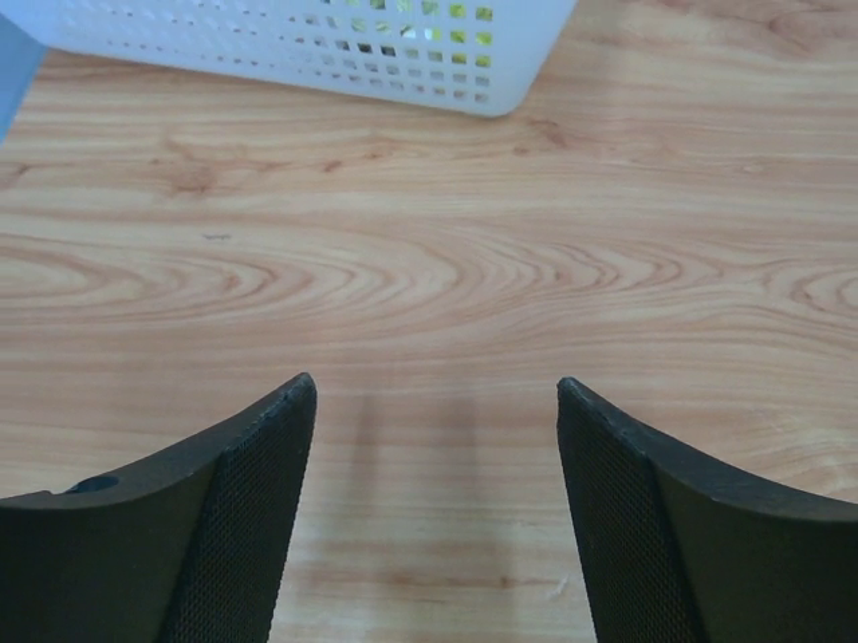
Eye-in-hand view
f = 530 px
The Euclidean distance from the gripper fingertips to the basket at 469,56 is 15.5 cm.
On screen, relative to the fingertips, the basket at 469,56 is higher.
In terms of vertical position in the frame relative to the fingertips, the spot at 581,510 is further down.
